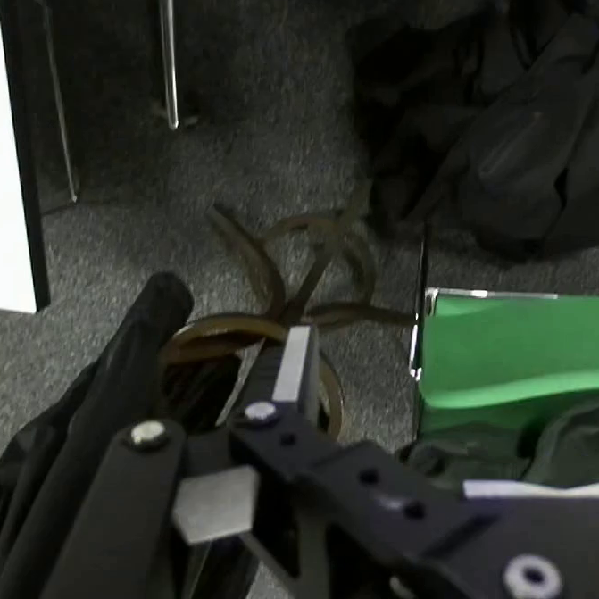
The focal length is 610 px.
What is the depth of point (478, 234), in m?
1.246
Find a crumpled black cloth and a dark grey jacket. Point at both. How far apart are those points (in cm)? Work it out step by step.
Crumpled black cloth: at (517, 125), depth ≈ 105.6 cm
Dark grey jacket: at (597, 434), depth ≈ 100.4 cm
Gap across the image ≈ 53.4 cm
Depth gap = 105.6 − 100.4 = 5.2 cm
Straight-line distance = √(gap across the image² + depth gap²) = √(53.4² + 5.2²) = 53.7 cm
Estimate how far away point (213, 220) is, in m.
1.356
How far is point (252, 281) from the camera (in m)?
1.355
